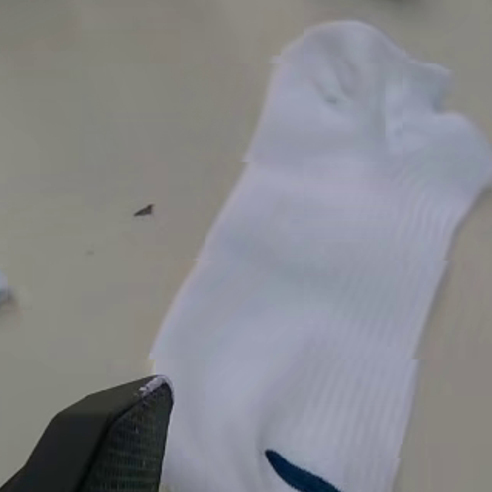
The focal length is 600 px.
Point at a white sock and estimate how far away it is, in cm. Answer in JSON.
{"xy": [284, 349], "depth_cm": 17.9}
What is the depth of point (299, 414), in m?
0.172
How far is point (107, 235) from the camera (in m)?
0.173
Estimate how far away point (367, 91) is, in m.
0.238
